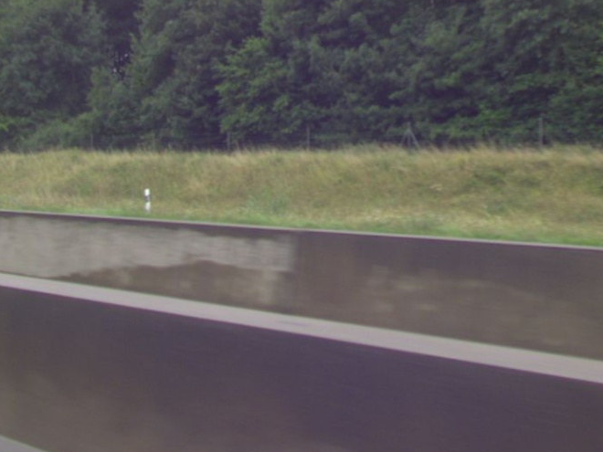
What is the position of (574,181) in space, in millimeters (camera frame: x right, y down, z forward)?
(8436, -1387, 28540)

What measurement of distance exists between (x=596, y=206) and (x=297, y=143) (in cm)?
2375

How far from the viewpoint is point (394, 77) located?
4299 centimetres

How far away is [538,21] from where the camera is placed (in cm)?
3892

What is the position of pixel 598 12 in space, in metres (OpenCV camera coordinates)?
(12.67, -8.86, 38.55)

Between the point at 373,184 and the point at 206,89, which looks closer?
the point at 373,184

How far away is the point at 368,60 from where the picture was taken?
44.0 metres

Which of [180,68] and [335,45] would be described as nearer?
[335,45]

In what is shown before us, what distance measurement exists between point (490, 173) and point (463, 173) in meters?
1.06

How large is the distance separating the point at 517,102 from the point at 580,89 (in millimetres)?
5652

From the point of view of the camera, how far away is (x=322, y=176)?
34.9 meters

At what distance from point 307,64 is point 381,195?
17.3 meters

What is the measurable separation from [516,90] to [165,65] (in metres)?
25.1

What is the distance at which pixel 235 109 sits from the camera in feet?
166

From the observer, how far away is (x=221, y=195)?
122 ft

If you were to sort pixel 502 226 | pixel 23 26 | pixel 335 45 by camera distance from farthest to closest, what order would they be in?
pixel 23 26
pixel 335 45
pixel 502 226

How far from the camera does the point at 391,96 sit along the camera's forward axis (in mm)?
44729

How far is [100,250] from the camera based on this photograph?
8.16 meters

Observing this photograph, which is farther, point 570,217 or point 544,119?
point 544,119

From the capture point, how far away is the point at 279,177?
36735 mm

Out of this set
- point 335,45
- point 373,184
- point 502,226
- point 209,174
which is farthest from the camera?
point 335,45

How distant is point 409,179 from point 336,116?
1250 centimetres

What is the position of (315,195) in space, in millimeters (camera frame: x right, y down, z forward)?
(497, -1128, 34088)
